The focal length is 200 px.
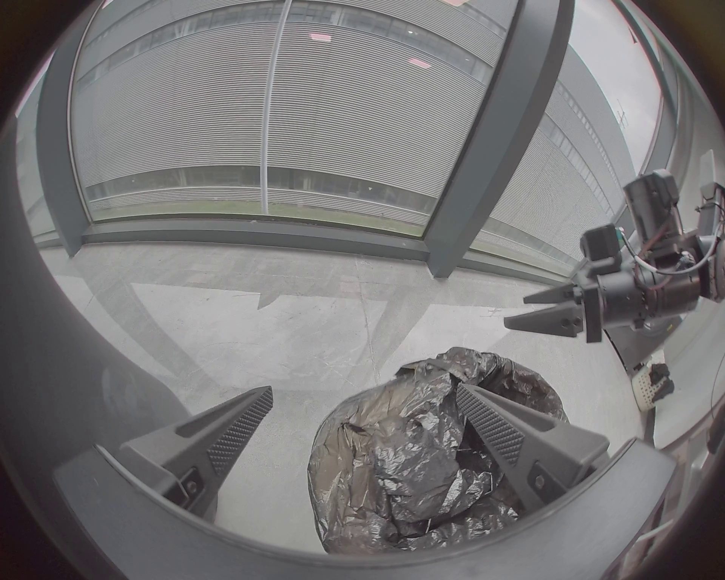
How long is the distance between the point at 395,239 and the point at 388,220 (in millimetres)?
70

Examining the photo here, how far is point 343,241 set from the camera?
0.588m

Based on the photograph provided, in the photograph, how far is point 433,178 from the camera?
0.541 metres

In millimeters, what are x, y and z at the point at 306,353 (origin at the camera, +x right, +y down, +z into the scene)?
(-110, 123, 368)

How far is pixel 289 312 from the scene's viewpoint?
1.383 feet

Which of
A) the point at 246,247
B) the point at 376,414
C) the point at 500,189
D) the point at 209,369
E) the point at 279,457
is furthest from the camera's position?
the point at 246,247

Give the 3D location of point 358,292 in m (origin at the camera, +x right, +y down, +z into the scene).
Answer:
(-0.010, 0.004, 0.517)

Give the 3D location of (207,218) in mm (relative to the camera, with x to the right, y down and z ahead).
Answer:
(-497, -233, 505)

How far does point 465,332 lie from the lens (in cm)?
50.8

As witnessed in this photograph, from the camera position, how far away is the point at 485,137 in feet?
1.271

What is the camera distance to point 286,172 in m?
0.472

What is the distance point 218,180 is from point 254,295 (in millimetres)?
368

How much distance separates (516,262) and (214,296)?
1.278 m

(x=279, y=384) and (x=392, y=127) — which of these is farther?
(x=392, y=127)

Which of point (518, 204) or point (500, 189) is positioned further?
point (518, 204)

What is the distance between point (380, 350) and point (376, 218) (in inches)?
16.92

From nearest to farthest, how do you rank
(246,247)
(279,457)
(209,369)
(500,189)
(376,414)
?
(376,414) → (279,457) → (209,369) → (500,189) → (246,247)

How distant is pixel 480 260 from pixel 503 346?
37.9 centimetres

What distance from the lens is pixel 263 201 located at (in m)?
0.520

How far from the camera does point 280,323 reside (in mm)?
397

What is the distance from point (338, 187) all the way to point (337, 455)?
596 millimetres

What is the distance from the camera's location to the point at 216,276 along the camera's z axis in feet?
1.409
